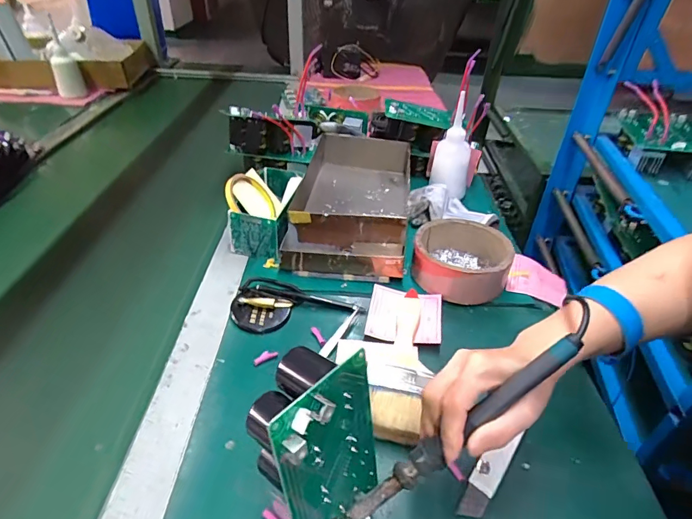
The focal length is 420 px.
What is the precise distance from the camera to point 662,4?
0.657m

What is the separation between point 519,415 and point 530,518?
0.112m

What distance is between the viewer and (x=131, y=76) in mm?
1147

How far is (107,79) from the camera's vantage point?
1.085 metres

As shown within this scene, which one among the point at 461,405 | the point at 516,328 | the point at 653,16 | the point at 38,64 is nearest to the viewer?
the point at 461,405

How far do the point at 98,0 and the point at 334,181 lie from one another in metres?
1.021

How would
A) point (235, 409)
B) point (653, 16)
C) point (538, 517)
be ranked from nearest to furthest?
point (538, 517) < point (235, 409) < point (653, 16)

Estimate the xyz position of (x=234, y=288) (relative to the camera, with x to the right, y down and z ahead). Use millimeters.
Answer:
(-139, 36, 532)

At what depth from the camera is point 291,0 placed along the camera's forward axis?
1.109 metres

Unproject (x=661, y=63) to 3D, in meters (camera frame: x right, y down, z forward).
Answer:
(0.555, -0.343, 0.746)

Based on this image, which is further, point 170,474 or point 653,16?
point 653,16

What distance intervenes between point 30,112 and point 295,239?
0.933 metres

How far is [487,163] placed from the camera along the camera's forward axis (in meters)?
1.400

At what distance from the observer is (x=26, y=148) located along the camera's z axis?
79.9cm

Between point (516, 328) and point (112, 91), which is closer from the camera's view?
point (516, 328)

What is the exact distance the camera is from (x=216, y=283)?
1.775ft

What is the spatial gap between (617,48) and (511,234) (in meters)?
0.564

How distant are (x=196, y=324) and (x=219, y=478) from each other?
0.603 ft

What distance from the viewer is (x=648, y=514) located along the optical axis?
33.4 centimetres

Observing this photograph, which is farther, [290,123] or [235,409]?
[290,123]

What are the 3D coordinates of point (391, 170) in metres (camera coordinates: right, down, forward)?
(0.085, -0.164, 0.784)

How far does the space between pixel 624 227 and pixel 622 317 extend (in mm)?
444

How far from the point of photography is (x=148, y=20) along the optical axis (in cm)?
121.5
